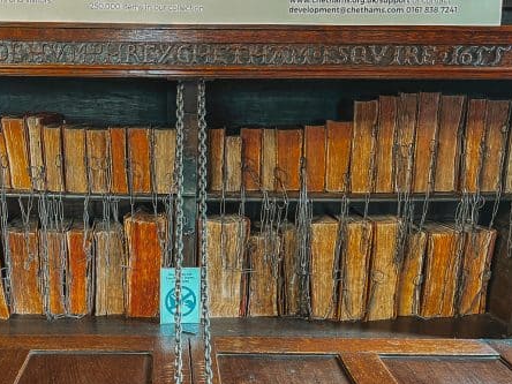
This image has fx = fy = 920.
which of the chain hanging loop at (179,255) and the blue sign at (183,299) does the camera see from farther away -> The blue sign.
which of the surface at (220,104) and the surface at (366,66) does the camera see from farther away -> The surface at (220,104).
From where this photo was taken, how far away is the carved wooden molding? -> About 221 cm.
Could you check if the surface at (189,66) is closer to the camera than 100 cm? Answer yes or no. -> No.
